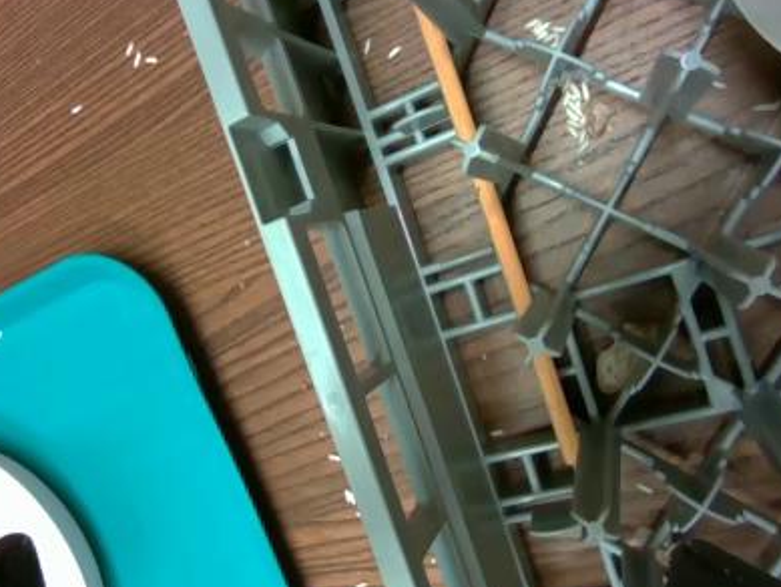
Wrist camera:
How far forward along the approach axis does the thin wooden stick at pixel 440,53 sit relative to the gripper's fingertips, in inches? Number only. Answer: 7.0
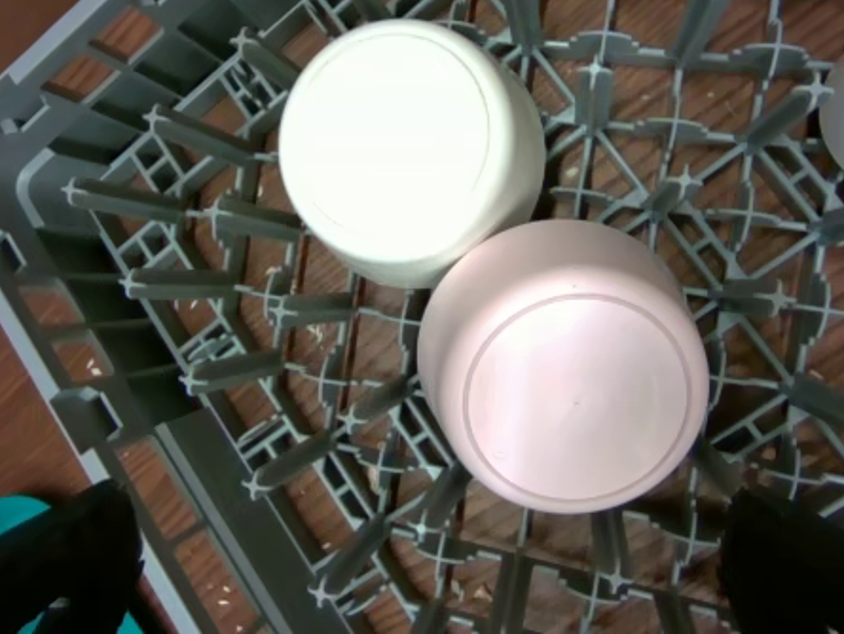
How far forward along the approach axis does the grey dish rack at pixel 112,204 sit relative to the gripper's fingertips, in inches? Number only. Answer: 8.4
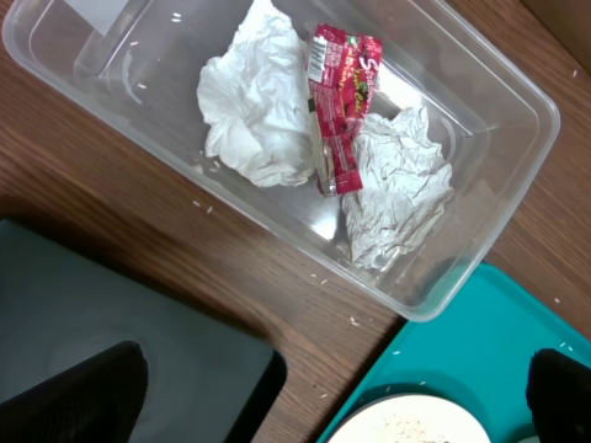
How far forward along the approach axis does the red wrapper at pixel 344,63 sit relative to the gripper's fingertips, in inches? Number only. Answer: 10.9
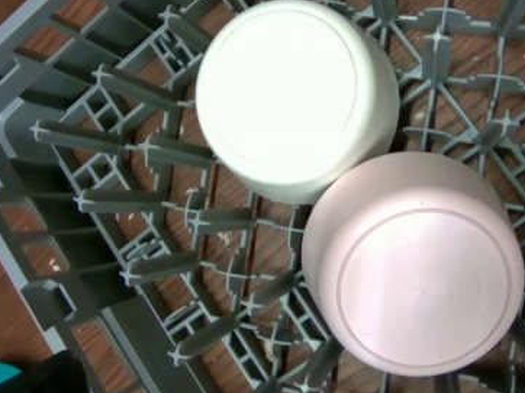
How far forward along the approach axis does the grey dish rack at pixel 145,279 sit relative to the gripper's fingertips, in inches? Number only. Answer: 6.6
